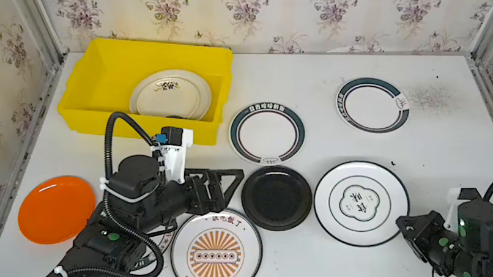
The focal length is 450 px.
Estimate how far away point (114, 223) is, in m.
0.616
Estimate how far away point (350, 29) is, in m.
1.240
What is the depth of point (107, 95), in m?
1.117
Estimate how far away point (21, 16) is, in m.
1.107
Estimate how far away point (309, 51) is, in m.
1.281
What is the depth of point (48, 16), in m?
1.167
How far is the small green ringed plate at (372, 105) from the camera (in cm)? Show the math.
Actual size ≈ 18.9 cm
Opposite edges: (335, 105), (410, 105)
Size in pixels = 410 − 335 = 75 px
Depth = focal length × actual size / size in pixels = 450 × 18.9 / 75 = 113.4 cm
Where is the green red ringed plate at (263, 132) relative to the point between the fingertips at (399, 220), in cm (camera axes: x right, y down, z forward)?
-24.5, -14.4, 24.4
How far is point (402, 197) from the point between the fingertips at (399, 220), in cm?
4.5
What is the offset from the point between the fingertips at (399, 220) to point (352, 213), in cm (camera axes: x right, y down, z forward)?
-7.9, -0.6, 3.0
